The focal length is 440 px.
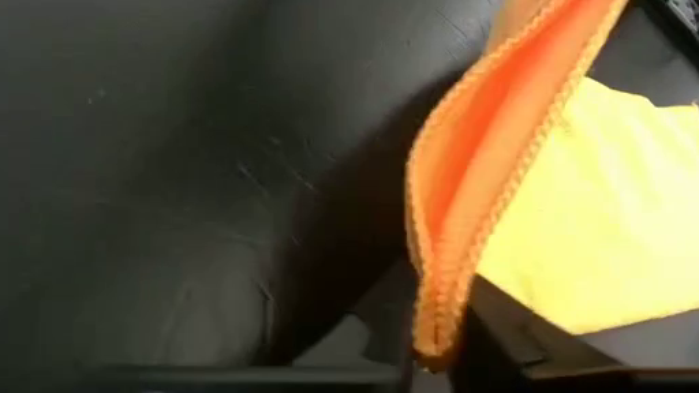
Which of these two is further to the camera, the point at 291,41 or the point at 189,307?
the point at 291,41

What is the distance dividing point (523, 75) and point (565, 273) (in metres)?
0.110

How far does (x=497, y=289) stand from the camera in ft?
0.271

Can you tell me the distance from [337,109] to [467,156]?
0.205 ft

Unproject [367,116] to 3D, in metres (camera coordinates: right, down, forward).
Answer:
(0.007, -0.028, 0.155)

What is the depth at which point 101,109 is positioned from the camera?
10.8cm

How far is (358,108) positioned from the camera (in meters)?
0.154

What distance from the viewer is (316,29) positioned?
0.527 ft

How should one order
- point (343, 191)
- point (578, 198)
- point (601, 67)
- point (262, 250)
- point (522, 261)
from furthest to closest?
point (601, 67)
point (578, 198)
point (522, 261)
point (343, 191)
point (262, 250)

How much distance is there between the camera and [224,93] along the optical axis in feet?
0.420

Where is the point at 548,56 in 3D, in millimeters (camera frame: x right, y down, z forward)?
(47, -33, 100)

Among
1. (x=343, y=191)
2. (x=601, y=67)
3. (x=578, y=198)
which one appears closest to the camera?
(x=343, y=191)

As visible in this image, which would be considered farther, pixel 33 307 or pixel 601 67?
pixel 601 67

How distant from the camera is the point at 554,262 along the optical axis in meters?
0.177

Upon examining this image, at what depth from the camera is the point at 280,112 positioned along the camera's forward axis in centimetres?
13.6

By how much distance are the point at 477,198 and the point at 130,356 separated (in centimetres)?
7.7

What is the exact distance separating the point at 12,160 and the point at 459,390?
10.2 centimetres

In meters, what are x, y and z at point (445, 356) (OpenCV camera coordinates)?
(0.018, 0.030, 0.083)

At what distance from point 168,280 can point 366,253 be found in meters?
0.054

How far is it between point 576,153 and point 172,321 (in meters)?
0.214

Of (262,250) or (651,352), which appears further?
(651,352)

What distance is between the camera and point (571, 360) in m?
0.057

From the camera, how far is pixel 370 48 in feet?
0.566
